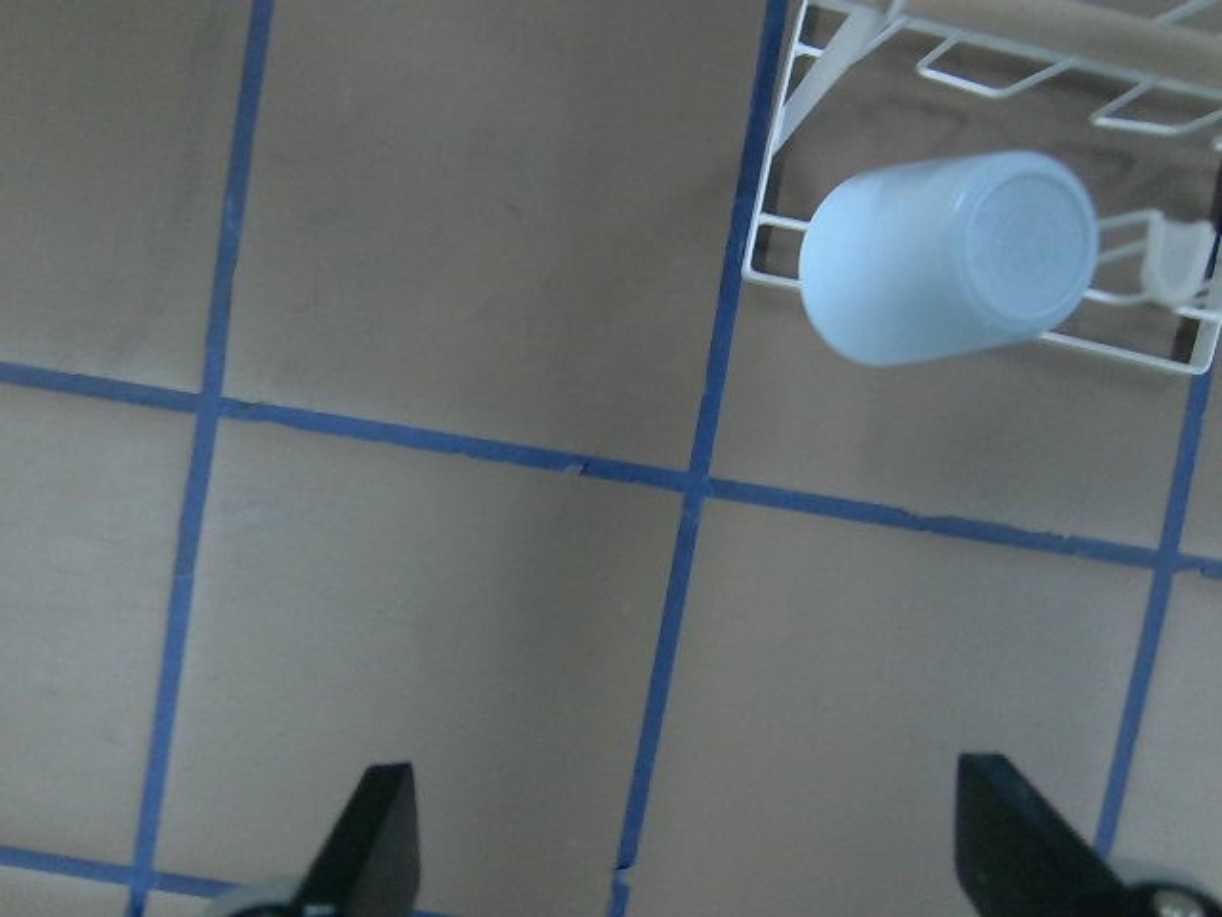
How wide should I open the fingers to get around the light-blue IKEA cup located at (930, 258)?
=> approximately 64 mm
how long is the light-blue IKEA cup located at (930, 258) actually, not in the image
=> approximately 103 mm
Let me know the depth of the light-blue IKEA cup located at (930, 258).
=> approximately 276 mm
